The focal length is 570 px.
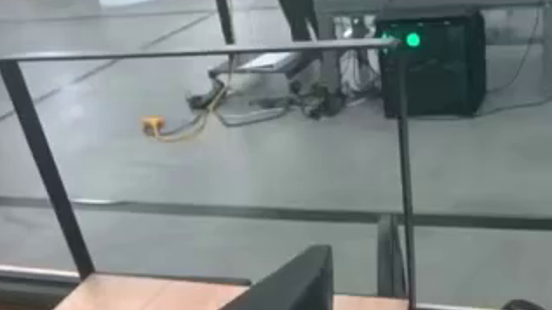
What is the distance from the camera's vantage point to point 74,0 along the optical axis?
5580 mm

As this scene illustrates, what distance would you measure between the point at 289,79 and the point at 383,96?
634 mm

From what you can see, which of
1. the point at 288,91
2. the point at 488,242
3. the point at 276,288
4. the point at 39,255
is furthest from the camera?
the point at 288,91

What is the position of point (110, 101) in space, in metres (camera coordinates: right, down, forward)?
(-0.883, -0.292, 3.364)

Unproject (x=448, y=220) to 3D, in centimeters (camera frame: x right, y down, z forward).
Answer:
(56.6, 21.5, 178.9)

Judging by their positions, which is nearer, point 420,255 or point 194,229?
point 420,255

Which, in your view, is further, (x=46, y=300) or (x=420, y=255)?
(x=420, y=255)

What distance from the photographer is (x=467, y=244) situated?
1.66 m

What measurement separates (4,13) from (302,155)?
13.781 ft

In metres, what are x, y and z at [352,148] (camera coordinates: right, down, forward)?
(0.329, -0.026, 2.368)

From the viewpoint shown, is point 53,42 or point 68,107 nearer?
point 68,107

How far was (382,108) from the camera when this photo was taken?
105.70 inches

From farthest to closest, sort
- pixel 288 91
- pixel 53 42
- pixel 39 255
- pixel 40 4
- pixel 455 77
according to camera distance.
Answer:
pixel 40 4 → pixel 53 42 → pixel 288 91 → pixel 455 77 → pixel 39 255

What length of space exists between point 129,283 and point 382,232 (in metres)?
0.15

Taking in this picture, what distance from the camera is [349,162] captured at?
7.419 feet

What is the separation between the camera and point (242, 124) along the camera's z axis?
2.78 meters

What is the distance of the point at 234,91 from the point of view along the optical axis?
321.4 centimetres

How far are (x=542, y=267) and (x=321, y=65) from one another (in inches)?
74.32

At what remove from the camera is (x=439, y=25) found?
2380 mm

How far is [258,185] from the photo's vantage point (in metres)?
2.21

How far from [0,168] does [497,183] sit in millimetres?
2116

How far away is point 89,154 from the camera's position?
2738 millimetres

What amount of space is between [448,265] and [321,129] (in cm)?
112.2
